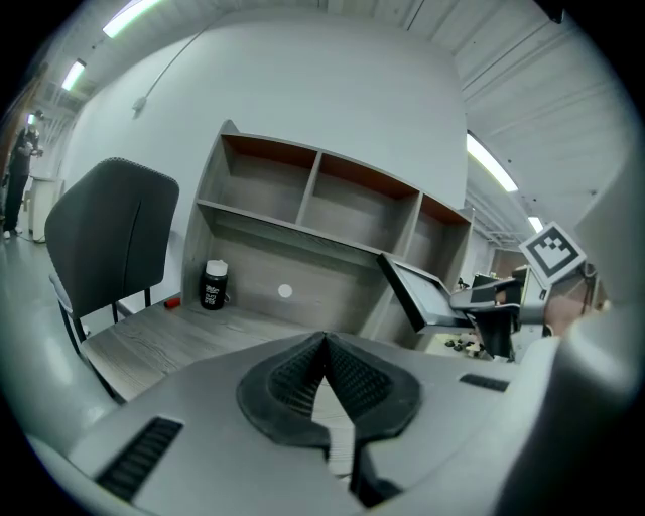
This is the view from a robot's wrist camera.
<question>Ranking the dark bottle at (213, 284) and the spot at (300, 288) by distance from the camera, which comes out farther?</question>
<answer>the spot at (300, 288)</answer>
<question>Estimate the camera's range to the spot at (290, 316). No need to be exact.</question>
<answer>about 0.54 m</answer>
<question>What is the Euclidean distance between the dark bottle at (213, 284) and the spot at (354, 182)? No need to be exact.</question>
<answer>about 0.57 m</answer>
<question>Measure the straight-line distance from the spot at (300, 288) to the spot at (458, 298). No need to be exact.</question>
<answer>about 0.45 m</answer>
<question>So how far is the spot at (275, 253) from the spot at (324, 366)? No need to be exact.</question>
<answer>about 0.45 m</answer>
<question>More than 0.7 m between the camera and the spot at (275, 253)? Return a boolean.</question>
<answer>false</answer>
